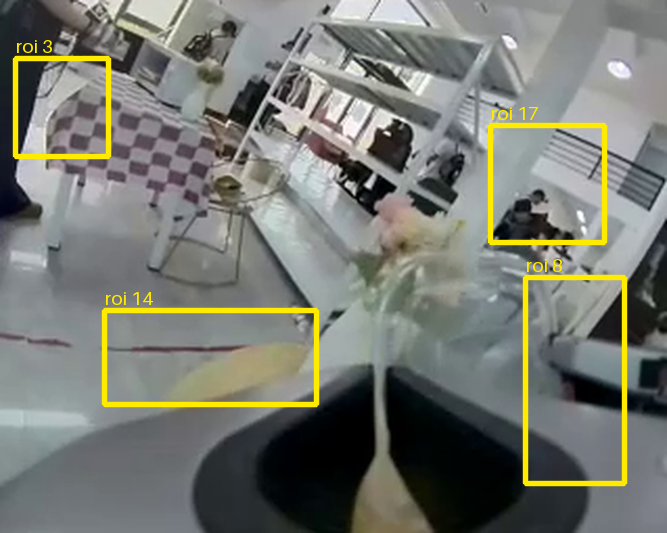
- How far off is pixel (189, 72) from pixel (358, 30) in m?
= 1.43
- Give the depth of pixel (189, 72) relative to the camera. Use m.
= 1.30
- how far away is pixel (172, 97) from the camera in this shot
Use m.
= 1.36
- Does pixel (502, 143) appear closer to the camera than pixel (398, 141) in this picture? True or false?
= true
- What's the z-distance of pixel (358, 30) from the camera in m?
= 1.99
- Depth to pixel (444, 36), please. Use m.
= 1.36
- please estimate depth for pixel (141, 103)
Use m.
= 1.18
